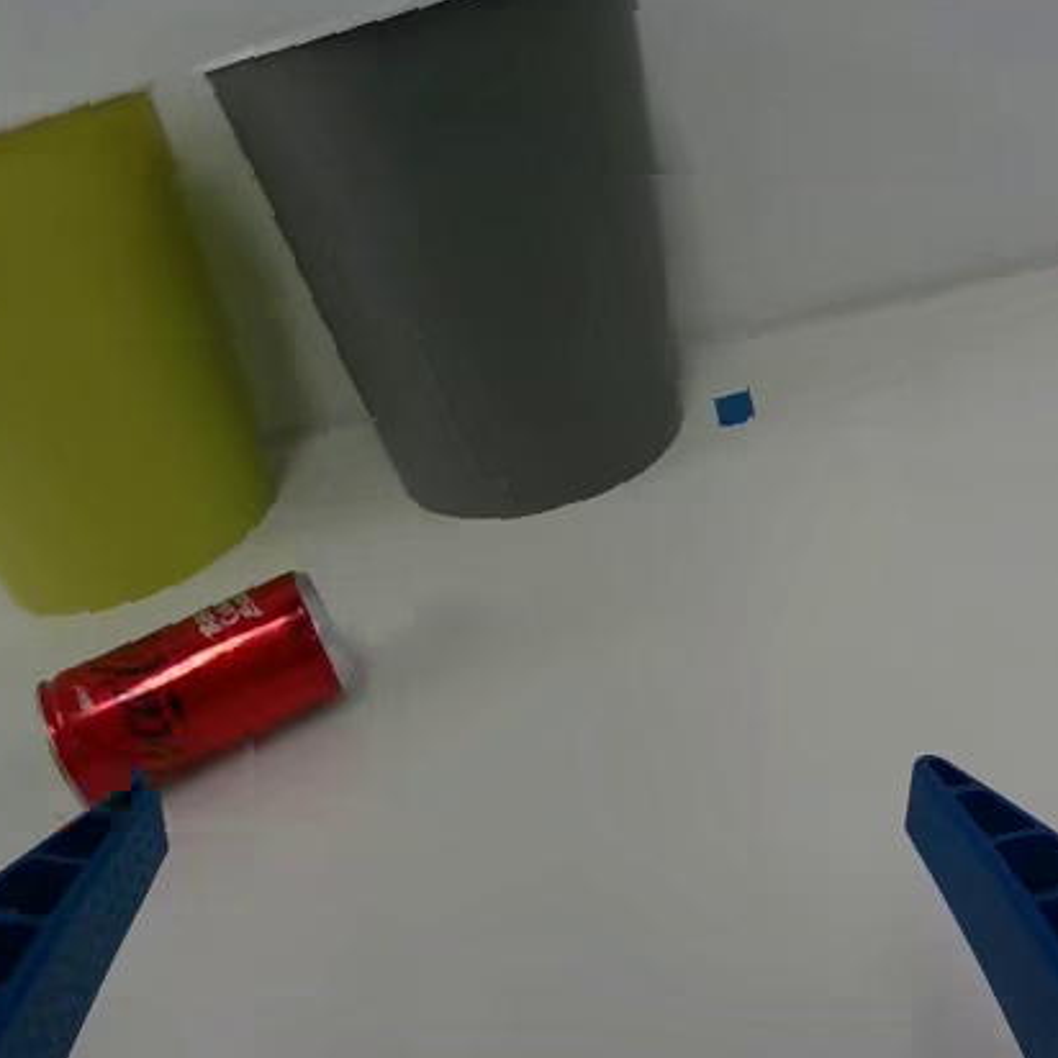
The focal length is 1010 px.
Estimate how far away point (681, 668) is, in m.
0.36
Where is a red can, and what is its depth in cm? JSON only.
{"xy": [188, 684], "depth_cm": 35.5}
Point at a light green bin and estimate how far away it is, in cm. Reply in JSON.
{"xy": [80, 360], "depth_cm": 45.9}
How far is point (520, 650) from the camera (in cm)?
39.6
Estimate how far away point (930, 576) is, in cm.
37.2
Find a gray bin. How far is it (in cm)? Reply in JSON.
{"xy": [476, 273], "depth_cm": 42.3}
